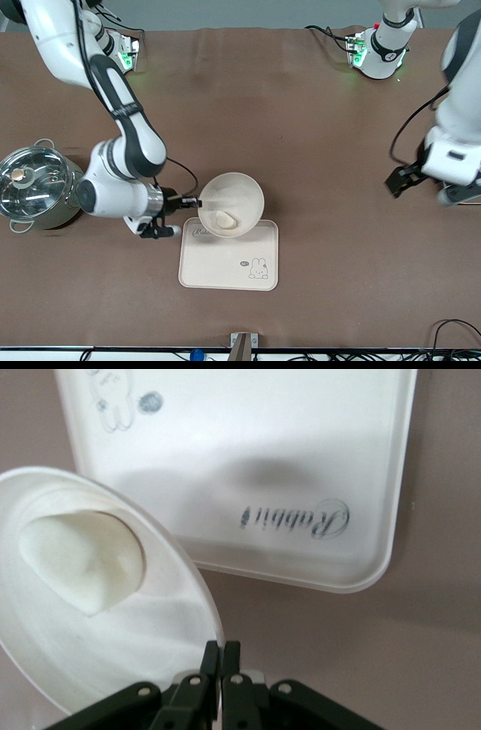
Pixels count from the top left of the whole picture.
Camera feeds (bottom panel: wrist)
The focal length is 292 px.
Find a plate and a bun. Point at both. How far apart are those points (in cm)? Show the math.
Plate: pixel (161, 659), depth ≈ 21.0 cm
Bun: pixel (82, 561), depth ≈ 15.7 cm
Difference in the image plane ≈ 7.8 cm
Depth difference = 21.0 - 15.7 = 5.3 cm
Distance = sqrt(difference in the image plane^2 + depth difference^2) = sqrt(7.8^2 + 5.3^2) = 9.4 cm
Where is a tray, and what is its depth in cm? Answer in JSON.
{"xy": [286, 451], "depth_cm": 21.1}
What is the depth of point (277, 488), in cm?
22.2
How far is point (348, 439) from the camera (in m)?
0.190
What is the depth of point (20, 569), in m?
0.217
